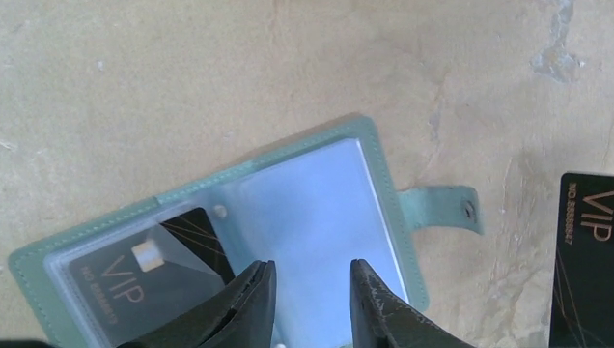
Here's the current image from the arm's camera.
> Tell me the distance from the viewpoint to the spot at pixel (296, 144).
Roughly 19.1 cm.
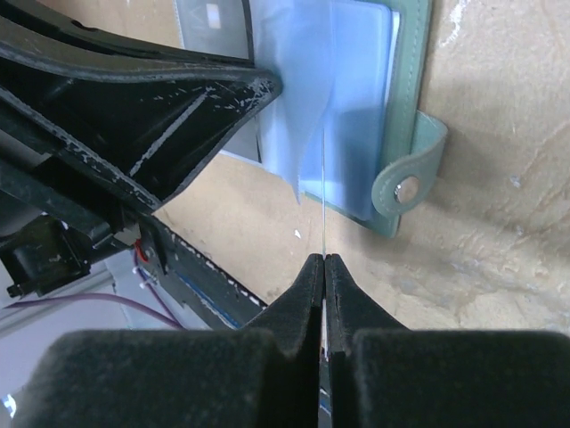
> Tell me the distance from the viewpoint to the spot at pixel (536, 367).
Roughly 3.0 cm.
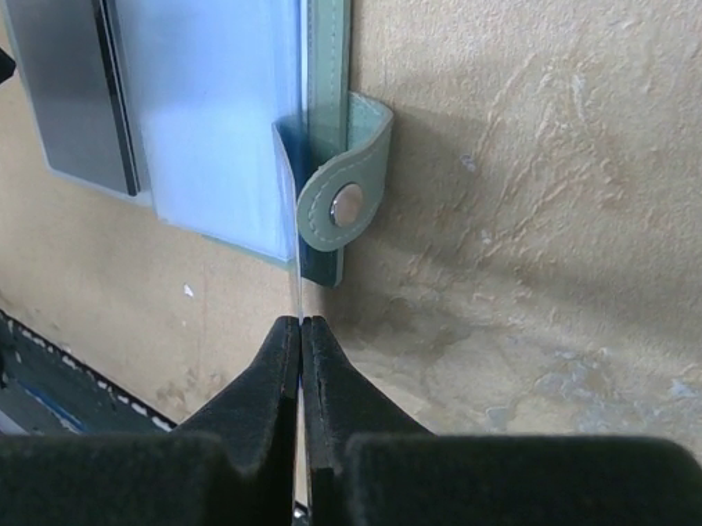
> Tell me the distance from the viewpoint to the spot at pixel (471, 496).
Roughly 3.3 cm.
